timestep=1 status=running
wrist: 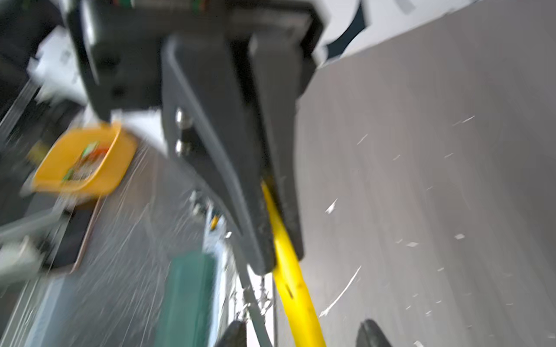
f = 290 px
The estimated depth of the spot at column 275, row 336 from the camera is forty centimetres.
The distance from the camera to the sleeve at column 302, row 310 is ten centimetres.
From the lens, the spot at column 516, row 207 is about thirty-four centimetres away.
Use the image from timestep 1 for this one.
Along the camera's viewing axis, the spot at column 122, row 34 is nine centimetres out.
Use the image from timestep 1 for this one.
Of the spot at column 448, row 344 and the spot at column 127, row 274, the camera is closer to the spot at column 448, row 344.
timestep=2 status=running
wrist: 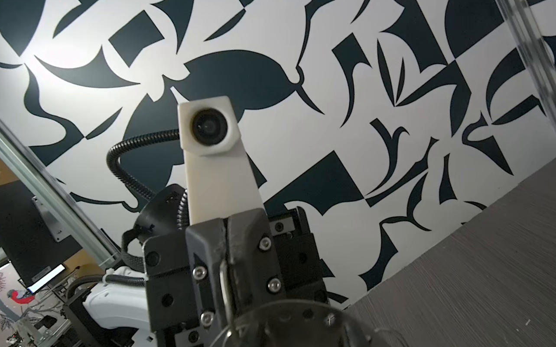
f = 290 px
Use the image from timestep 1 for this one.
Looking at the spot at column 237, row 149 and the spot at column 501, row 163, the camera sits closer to the spot at column 237, row 149.
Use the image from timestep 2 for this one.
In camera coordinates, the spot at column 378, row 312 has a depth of fifty-nine centimetres.
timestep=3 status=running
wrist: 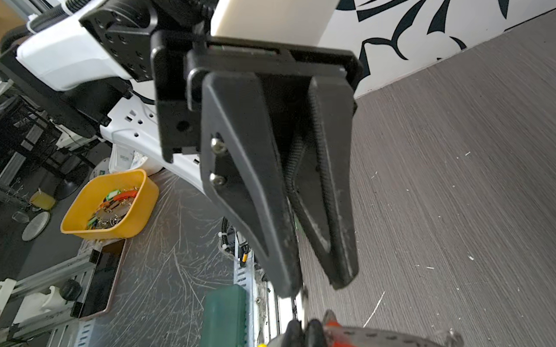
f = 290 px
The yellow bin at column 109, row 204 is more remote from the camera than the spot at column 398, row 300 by forty-three centimetres.
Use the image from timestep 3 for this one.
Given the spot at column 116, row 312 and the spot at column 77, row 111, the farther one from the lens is the spot at column 116, row 312.
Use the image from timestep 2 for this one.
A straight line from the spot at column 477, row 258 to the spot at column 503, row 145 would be twenty-nine centimetres long.
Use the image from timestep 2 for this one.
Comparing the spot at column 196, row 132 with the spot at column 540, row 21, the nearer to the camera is the spot at column 196, row 132.
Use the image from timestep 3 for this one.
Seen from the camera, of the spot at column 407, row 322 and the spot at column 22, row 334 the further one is the spot at column 22, row 334.
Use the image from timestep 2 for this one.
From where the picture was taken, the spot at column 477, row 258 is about fifty-three centimetres away.
